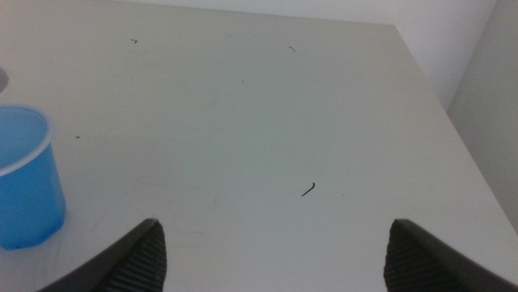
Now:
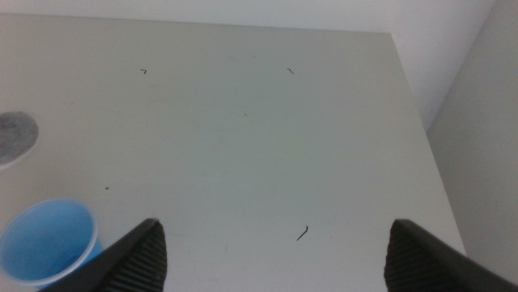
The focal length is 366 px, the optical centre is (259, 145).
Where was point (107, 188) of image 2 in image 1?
[78, 137]
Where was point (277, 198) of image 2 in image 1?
[277, 155]
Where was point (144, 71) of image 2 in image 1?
[134, 41]
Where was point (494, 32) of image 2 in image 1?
[502, 24]
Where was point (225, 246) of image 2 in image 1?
[214, 198]
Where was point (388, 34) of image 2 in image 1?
[393, 27]
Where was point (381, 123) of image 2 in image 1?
[392, 95]
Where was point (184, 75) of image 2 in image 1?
[178, 46]
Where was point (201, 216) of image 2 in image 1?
[186, 168]
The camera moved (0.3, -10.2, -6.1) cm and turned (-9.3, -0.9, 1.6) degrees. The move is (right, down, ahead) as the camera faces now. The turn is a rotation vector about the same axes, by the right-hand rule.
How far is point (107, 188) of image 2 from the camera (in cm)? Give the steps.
Match in image 1: (78, 137)
Lens distortion: small
Corrected for the turn = (78, 137) rotated by (9.3, 0.9, -1.6) degrees = (81, 82)
Parallax in y = 82 - 188 = -106 px
Pixels from centre = 82 - 145 = -63 px
Depth = (focal length * move down - pixels from centre * move ahead) / parallax = (366 * (-10.2) - (-63) * (-6.1)) / (-106) = (-3733.2 - 384.3) / (-106) = -4117.5 / (-106) = 38.8 cm
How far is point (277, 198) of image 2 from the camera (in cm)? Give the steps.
Match in image 1: (277, 155)
Lens distortion: small
Corrected for the turn = (277, 155) rotated by (9.3, 0.9, -1.6) degrees = (282, 95)
Parallax in y = 95 - 198 = -103 px
Pixels from centre = 95 - 145 = -50 px
Depth = (focal length * move down - pixels from centre * move ahead) / parallax = (366 * (-10.2) - (-50) * (-6.1)) / (-103) = (-3733.2 - 305) / (-103) = -4038.2 / (-103) = 39.2 cm
